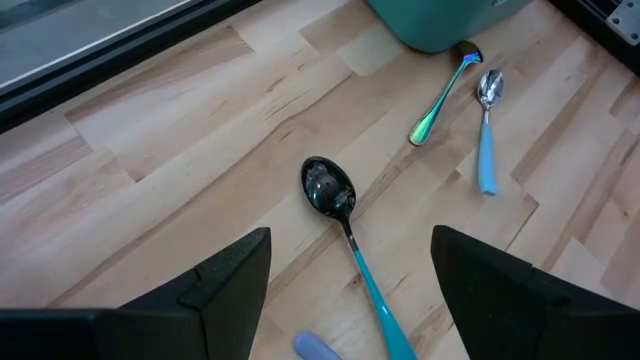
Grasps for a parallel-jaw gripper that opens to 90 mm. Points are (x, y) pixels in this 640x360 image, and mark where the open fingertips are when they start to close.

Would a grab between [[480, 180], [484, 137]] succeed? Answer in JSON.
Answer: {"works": false, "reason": "too_narrow"}

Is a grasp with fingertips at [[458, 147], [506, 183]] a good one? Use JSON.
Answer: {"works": true}

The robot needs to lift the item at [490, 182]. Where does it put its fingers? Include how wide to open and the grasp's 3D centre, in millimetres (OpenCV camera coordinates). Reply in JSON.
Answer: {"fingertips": [[467, 155], [497, 164]], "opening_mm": 34, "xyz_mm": [164, -23, 330]}

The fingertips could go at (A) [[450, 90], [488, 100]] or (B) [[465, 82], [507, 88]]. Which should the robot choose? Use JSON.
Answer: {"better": "B", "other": "finger_hits_object"}

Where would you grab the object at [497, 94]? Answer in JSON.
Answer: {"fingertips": [[468, 86], [506, 93]]}

